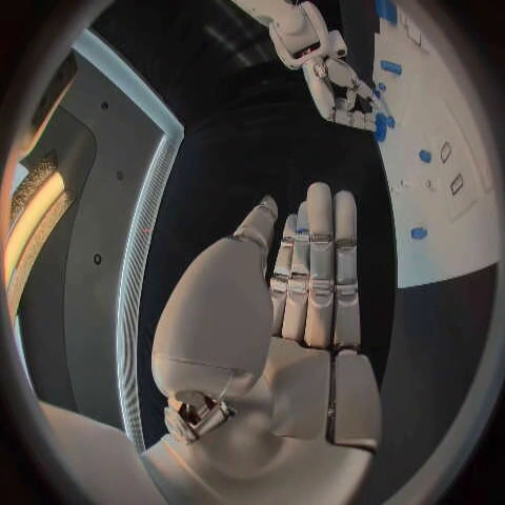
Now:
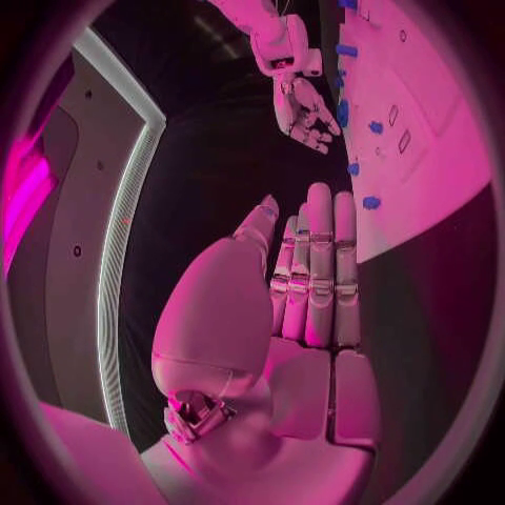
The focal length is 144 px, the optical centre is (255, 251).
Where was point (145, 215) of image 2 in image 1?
[166, 225]
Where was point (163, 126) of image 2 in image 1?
[181, 137]
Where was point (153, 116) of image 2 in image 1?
[171, 126]
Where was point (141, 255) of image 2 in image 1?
[162, 265]
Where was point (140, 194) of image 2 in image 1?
[160, 204]
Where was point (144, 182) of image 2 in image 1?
[164, 192]
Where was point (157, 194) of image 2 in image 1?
[177, 204]
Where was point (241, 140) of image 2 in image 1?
[262, 150]
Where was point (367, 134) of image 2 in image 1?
[413, 159]
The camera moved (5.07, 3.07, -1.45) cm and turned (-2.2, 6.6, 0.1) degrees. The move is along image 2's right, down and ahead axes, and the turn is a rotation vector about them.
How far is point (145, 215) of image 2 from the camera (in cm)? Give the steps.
Match in image 1: (166, 225)
Lens distortion: too large to triangulate
Depth by eye ≈ 105.8 cm
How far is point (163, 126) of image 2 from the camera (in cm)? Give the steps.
Match in image 1: (181, 137)
Lens distortion: too large to triangulate
Depth by eye ≈ 132.2 cm
